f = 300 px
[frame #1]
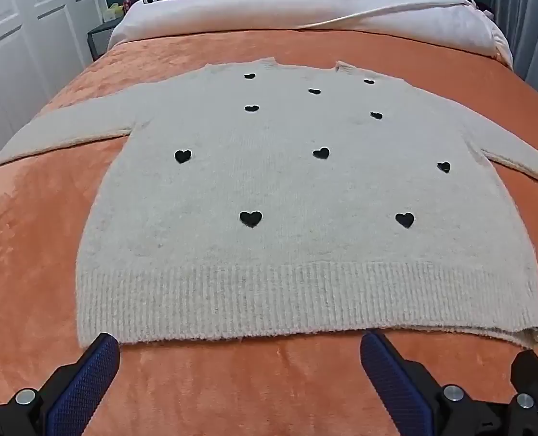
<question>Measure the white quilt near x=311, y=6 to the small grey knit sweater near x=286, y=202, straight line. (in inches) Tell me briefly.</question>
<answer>roughly 33.0 inches</answer>
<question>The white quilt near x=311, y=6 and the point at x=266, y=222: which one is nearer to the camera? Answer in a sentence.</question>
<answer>The point at x=266, y=222 is in front.</answer>
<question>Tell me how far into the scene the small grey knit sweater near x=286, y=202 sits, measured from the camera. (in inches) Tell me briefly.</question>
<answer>Roughly 11.0 inches from the viewpoint.</answer>
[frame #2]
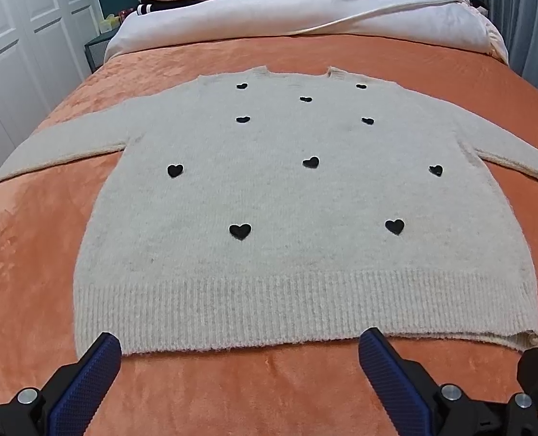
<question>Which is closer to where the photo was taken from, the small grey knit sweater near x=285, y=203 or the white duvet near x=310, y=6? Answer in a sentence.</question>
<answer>Pretty sure it's the small grey knit sweater.</answer>
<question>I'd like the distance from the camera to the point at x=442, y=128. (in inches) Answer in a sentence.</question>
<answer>I'd say 16.1 inches.</answer>
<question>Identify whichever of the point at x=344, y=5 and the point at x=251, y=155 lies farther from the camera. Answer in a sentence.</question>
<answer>I'd go with the point at x=344, y=5.</answer>
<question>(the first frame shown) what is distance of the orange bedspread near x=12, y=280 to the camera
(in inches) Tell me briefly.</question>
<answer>Close to 8.4 inches.</answer>
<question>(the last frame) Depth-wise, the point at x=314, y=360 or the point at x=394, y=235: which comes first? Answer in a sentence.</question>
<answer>The point at x=314, y=360 is nearer the lens.</answer>
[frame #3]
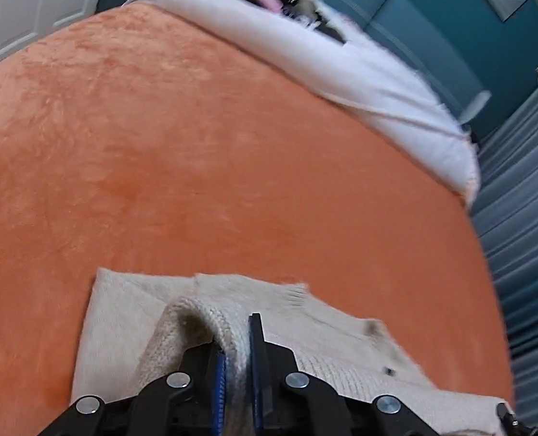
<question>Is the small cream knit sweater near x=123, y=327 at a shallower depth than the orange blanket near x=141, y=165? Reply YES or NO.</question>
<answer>YES.</answer>
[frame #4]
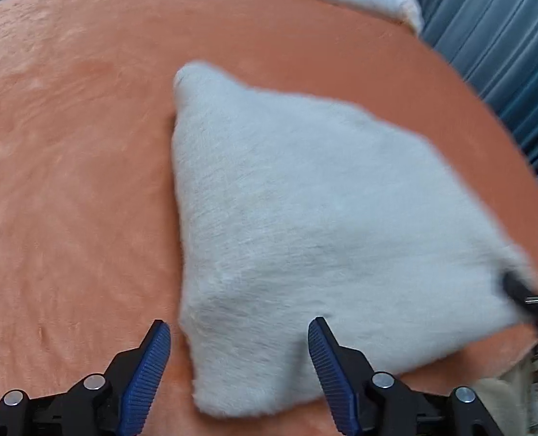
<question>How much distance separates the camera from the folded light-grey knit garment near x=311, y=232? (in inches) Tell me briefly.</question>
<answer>About 6.0 inches.</answer>
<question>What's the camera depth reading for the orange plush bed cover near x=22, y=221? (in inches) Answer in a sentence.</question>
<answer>I'd estimate 6.9 inches.</answer>
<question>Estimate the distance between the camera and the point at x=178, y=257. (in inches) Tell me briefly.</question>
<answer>Approximately 7.7 inches.</answer>
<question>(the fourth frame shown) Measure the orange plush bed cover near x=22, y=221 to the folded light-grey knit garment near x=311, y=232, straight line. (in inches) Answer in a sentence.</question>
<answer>I'd say 8.6 inches.</answer>
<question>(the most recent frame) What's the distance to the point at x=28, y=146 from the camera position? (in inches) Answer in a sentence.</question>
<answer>I'd estimate 8.3 inches.</answer>
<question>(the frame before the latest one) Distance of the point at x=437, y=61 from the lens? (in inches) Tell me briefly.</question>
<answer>Close to 55.3 inches.</answer>
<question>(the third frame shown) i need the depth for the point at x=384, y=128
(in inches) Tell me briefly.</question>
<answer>Approximately 34.6 inches.</answer>
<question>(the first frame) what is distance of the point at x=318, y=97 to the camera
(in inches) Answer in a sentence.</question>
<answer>It's roughly 17.1 inches from the lens.</answer>
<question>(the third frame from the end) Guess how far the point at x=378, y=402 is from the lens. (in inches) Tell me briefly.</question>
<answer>Maybe 6.7 inches.</answer>
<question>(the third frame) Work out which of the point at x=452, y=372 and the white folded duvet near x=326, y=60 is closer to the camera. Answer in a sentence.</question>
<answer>The point at x=452, y=372 is closer to the camera.</answer>
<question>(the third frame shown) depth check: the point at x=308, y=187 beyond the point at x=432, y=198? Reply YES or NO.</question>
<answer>NO.</answer>
